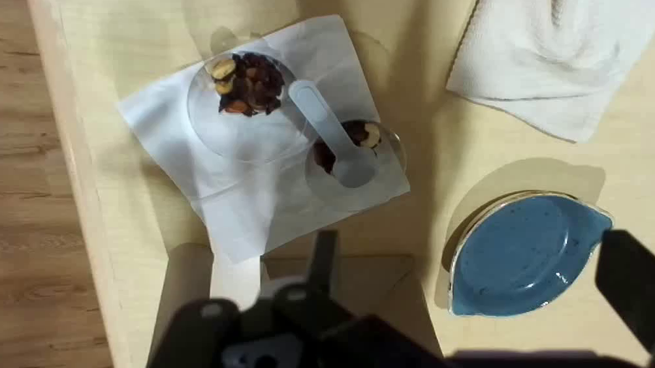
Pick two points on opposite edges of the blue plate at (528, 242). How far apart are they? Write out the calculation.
Real span ≈ 18.0 cm
Edges: (480, 315), (563, 193)
Span in the image = √((563 - 480)² + (315 - 193)²) = 148 px
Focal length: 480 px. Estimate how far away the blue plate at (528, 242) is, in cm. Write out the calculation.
Distance = focal length × real span / span in the image = 480 × 18.0 / 148 = 58.4 cm
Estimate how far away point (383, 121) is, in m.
0.468
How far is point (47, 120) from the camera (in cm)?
114.8
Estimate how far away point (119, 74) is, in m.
0.393
